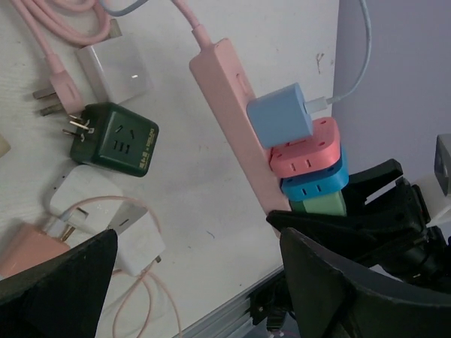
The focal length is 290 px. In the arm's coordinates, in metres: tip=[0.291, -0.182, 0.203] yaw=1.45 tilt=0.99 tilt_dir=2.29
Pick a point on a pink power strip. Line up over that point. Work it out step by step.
Pink power strip: pixel (225, 98)
Where the gripper would land: (64, 185)
Gap right in the picture ≈ 0.083 m
Gap up in the picture ≈ 0.077 m
Picture right, in the arm's axes = (cos(yaw), sin(yaw)) = (cos(1.45), sin(1.45)) = (0.121, 0.993)
Picture up, in the arm's axes = (-sin(yaw), cos(yaw)) = (-0.993, 0.121)
Move = gap right × picture right + gap up × picture up = 0.083 × (0.121, 0.993) + 0.077 × (-0.993, 0.121) = (-0.066, 0.092) m
New position = tip + move = (0.291, -0.182) + (-0.066, 0.092) = (0.225, -0.090) m
Distance to move = √((-0.066)² + 0.092²) = 0.113 m
Lined up to begin with (within 0.02 m)? 0.113 ≥ 0.02, so no
